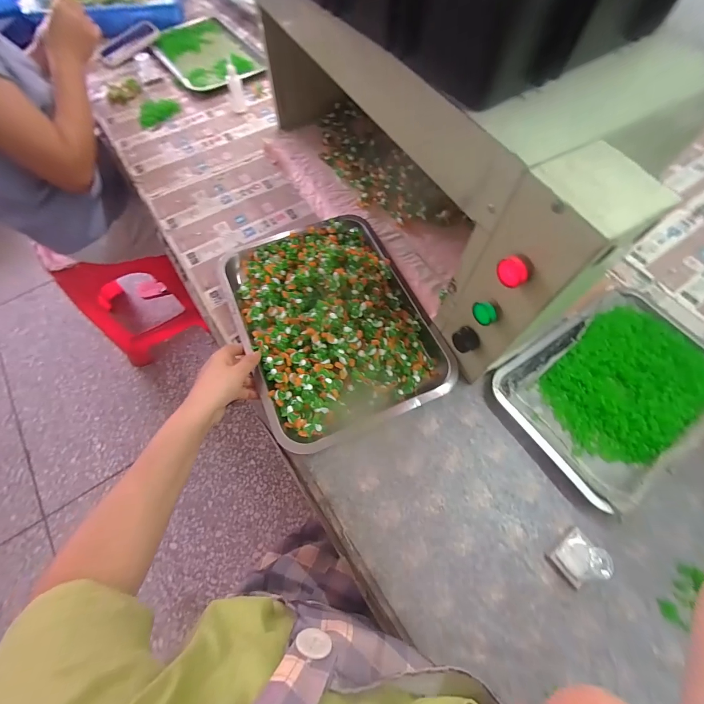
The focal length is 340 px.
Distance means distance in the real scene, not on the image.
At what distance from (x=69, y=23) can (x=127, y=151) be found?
22.0 cm

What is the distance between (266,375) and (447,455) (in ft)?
0.855

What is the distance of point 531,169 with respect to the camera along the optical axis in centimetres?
25.7

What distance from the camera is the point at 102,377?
4.170 ft

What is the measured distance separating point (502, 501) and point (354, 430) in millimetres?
201

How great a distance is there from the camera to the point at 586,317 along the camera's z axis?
0.504m

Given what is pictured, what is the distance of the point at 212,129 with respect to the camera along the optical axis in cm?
71.3

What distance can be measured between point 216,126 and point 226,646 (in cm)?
86.0

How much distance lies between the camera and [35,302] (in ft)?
4.420

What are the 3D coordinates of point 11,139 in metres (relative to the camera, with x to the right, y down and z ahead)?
(-0.579, -0.361, 0.576)

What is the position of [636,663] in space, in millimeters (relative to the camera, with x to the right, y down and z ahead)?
(289, 316, 344)

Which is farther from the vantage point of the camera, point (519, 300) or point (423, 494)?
point (423, 494)

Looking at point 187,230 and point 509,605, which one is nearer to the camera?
point 509,605

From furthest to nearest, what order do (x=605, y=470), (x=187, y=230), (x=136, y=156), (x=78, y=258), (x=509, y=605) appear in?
(x=78, y=258)
(x=136, y=156)
(x=187, y=230)
(x=605, y=470)
(x=509, y=605)

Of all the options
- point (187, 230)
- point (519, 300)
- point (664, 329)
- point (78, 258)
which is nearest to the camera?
point (519, 300)

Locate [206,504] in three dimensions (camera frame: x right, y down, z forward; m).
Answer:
(-0.468, 0.490, 1.090)

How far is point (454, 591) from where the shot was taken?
1.227ft

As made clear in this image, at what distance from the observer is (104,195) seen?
0.795 m

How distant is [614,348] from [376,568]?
438 mm

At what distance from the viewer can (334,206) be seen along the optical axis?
618 millimetres

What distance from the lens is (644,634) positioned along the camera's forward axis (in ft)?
1.174

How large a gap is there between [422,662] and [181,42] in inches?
48.76

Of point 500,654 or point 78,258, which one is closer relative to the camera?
point 500,654
